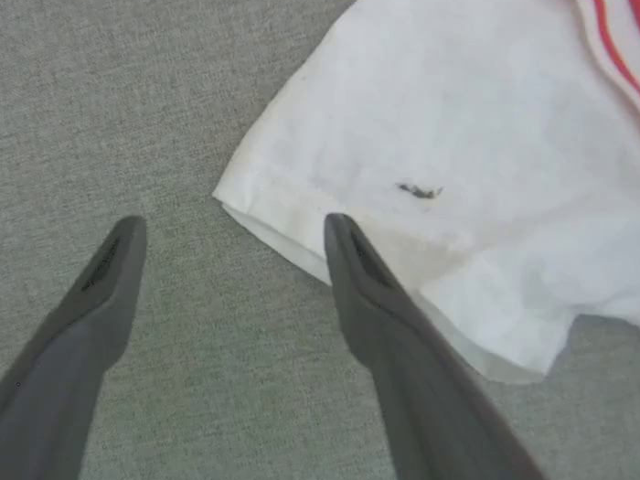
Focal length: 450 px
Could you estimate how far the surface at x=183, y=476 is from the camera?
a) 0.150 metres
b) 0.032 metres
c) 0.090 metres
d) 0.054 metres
a)
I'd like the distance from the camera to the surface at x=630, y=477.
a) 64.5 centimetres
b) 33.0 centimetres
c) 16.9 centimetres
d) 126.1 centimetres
c)
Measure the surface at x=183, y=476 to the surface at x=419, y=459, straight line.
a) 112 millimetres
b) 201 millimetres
a)
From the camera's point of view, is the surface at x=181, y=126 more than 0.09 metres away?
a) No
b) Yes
b)
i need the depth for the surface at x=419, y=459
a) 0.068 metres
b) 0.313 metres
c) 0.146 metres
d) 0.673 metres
a)
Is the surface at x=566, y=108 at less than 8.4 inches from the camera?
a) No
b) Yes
b)
